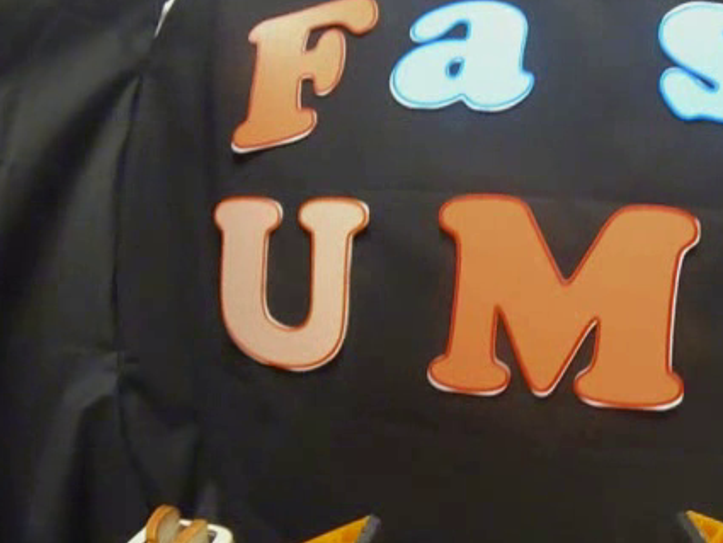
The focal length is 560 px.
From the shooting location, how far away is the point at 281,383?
0.901m

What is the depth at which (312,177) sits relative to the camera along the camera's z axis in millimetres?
872

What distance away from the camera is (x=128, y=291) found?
1.019 m

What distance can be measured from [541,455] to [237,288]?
567mm

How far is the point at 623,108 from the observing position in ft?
2.207

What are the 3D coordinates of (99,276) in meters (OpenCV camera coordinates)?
(-0.517, 0.006, 0.998)

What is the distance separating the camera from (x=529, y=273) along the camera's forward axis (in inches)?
28.29

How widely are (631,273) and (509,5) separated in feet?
1.665

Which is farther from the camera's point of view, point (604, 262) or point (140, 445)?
point (140, 445)

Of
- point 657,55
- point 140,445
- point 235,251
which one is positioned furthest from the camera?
point 140,445

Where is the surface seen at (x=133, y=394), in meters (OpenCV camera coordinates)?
(-0.466, 0.259, 1.016)

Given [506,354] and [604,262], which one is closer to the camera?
[604,262]

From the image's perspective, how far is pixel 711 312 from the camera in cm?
61.5

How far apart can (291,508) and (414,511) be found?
0.239 meters

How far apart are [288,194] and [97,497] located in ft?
2.504

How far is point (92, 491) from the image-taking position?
0.931 m

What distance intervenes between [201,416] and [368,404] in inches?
14.72

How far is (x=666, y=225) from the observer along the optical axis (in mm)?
641

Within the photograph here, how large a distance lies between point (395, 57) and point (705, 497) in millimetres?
891

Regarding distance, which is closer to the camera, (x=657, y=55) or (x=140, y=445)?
(x=657, y=55)

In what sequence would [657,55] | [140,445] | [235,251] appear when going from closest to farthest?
[657,55], [235,251], [140,445]

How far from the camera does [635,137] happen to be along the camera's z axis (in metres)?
0.664

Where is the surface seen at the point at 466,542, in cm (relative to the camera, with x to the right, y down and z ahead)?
(13.4, 47.4, 75.2)
